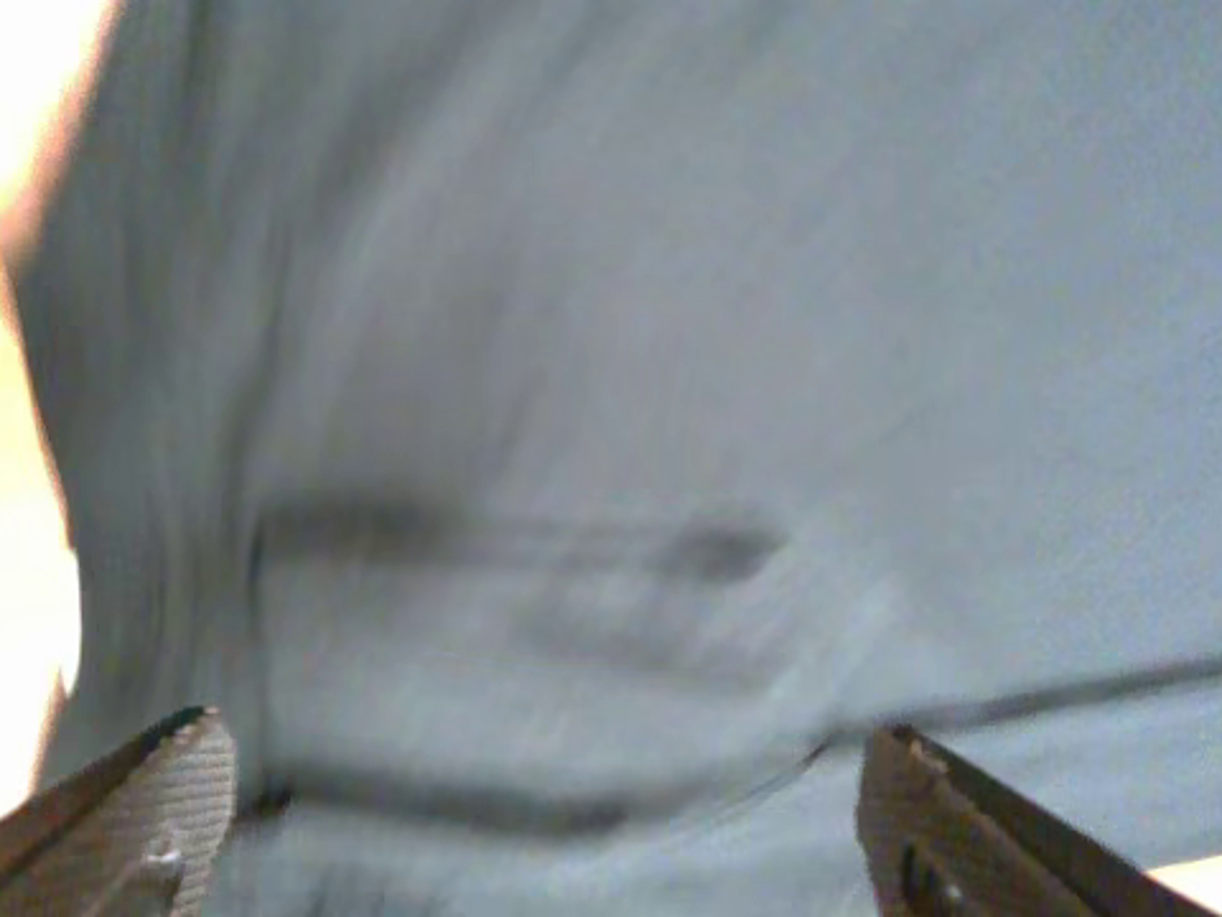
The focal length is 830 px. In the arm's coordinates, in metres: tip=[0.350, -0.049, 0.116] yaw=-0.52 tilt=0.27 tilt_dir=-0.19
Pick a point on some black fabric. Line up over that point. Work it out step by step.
Black fabric: pixel (696, 378)
Where the gripper would land: (417, 414)
Offset right in the picture ≈ 0.077 m
Offset up in the picture ≈ 0.004 m
Picture right, in the arm's axes = (cos(yaw), sin(yaw)) = (cos(-0.52), sin(-0.52)) = (0.868, -0.497)
Picture up, in the arm's axes = (-sin(yaw), cos(yaw)) = (0.497, 0.868)
Move = offset right * picture right + offset up * picture up = 0.077 * (0.868, -0.497) + 0.004 * (0.497, 0.868) = (0.069, -0.035) m
Goal = tip + move = (0.350, -0.049) + (0.069, -0.035) = (0.419, -0.084) m
Distance to move = sqrt(0.069^2 + (-0.035)^2) = 0.077 m
Lined up before moving (within 0.02 m)? 0.077 >= 0.02, so no
